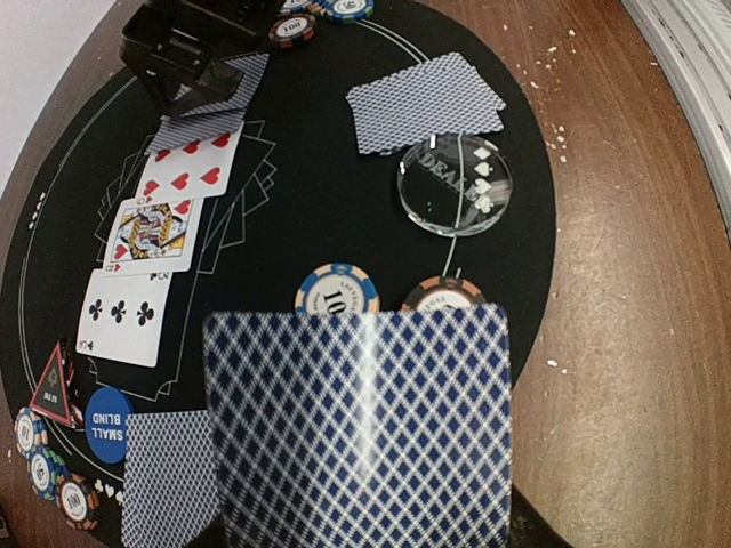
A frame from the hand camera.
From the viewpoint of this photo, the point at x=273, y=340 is 6.3 centimeters away.
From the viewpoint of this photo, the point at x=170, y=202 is 23.2 centimeters away.
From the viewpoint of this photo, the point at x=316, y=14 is 27.2 centimeters away.
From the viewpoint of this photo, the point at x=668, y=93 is 19.5 centimeters away.
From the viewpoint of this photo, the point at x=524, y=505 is 6.9 centimeters away.
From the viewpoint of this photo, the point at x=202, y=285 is 20.7 centimeters away.
